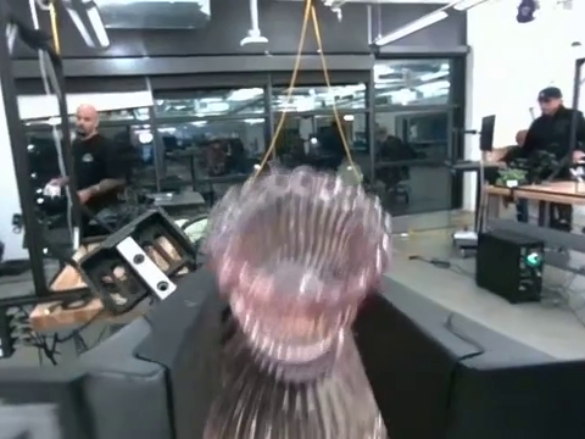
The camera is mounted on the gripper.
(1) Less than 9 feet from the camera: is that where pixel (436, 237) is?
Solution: no
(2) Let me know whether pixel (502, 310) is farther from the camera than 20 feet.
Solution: no
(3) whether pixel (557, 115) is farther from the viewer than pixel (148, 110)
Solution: no
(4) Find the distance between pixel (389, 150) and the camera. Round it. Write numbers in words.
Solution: sixteen feet
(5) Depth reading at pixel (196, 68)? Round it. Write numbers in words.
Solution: fourteen feet
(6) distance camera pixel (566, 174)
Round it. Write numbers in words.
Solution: eleven feet
